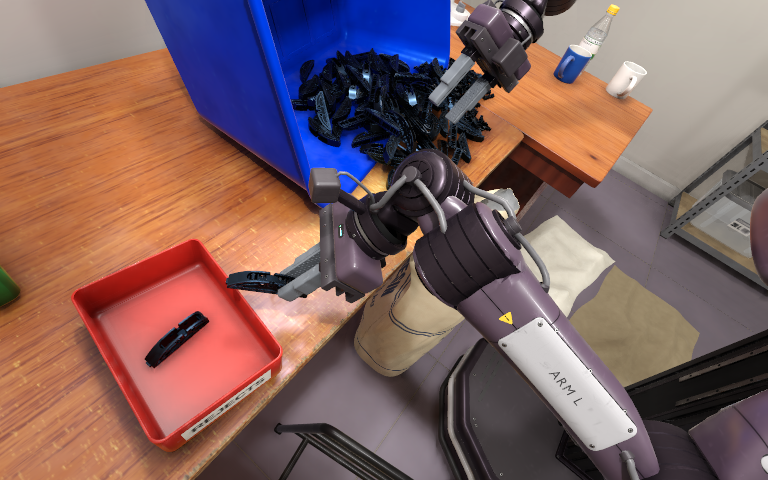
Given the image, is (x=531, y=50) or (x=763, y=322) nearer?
(x=531, y=50)

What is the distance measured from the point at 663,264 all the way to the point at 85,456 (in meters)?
2.348

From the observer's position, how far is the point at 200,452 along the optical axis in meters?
0.408

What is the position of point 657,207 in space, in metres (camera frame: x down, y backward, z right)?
(-0.197, -2.232, 1.661)

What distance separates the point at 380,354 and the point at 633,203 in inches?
76.64

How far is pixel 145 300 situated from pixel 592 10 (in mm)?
2502

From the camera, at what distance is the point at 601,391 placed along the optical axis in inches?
11.96

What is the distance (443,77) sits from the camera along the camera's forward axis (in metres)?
0.518

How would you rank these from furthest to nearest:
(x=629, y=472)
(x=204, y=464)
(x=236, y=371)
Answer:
(x=236, y=371) > (x=204, y=464) > (x=629, y=472)

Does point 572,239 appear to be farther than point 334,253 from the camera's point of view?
Yes

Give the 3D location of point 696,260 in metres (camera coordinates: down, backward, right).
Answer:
(0.112, -2.004, 1.705)

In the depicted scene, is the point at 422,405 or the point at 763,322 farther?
the point at 763,322

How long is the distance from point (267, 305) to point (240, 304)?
4.9cm

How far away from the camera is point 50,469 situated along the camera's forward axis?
0.371 metres

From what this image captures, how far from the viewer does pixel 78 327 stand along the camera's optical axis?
45.5 cm

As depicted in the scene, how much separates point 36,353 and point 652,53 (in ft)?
8.694

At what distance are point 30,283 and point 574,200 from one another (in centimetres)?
224.1

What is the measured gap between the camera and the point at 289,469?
0.856 m

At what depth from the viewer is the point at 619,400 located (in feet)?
1.007

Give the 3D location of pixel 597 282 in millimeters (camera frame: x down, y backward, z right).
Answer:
(200, -1729, 1004)

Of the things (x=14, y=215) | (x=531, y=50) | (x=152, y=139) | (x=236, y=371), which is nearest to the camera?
(x=236, y=371)

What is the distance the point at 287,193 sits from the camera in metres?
0.666

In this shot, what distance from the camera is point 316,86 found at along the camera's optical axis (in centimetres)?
82.2
